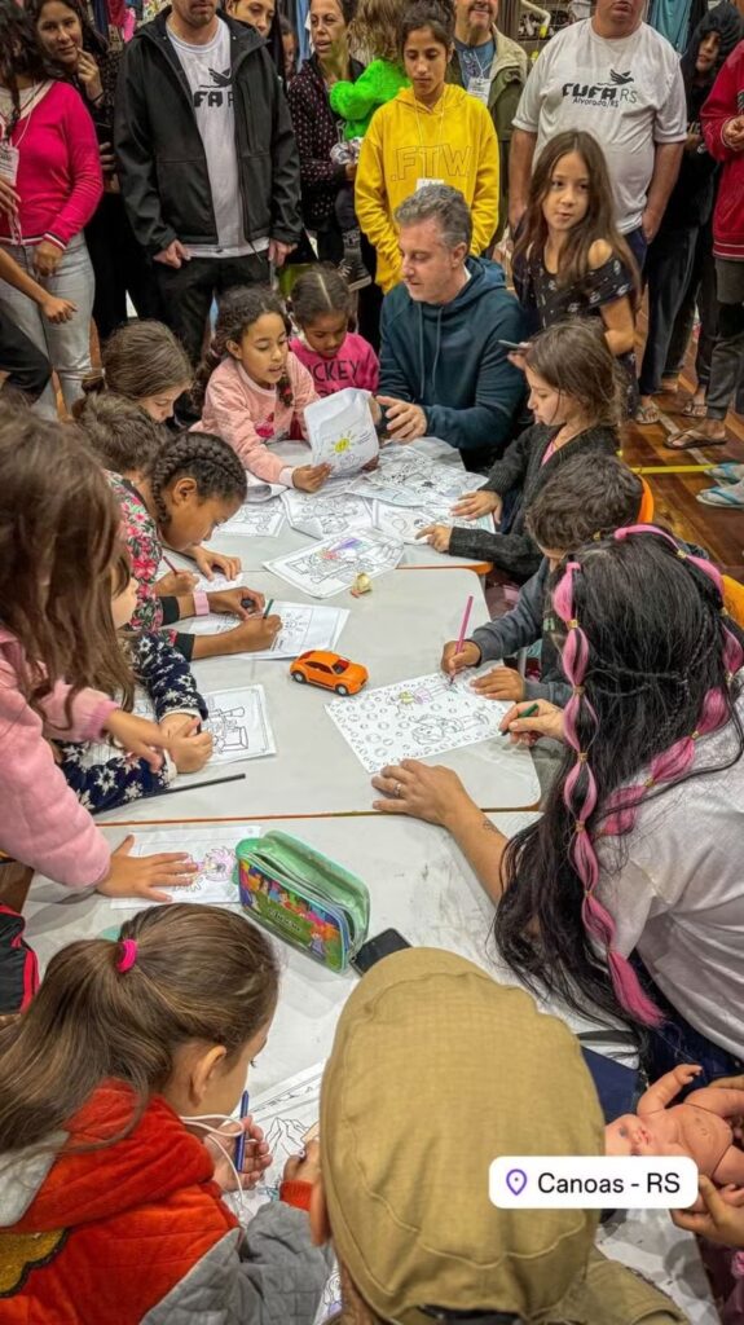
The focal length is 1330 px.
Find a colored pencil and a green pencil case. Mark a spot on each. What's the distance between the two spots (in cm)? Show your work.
Colored pencil: at (463, 629), depth ≈ 222.3 cm
Green pencil case: at (303, 897), depth ≈ 161.9 cm
Difference across the image ≈ 41.4 cm
Depth difference = 222.3 - 161.9 = 60.4 cm
Distance = sqrt(difference across the image^2 + depth difference^2) = sqrt(41.4^2 + 60.4^2) = 73.2 cm
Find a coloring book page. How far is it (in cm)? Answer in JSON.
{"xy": [417, 718], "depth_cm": 203.0}
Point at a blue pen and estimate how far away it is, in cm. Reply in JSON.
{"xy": [242, 1134], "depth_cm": 145.1}
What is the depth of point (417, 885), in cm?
174.3
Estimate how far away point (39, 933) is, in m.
1.69
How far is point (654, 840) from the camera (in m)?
1.55
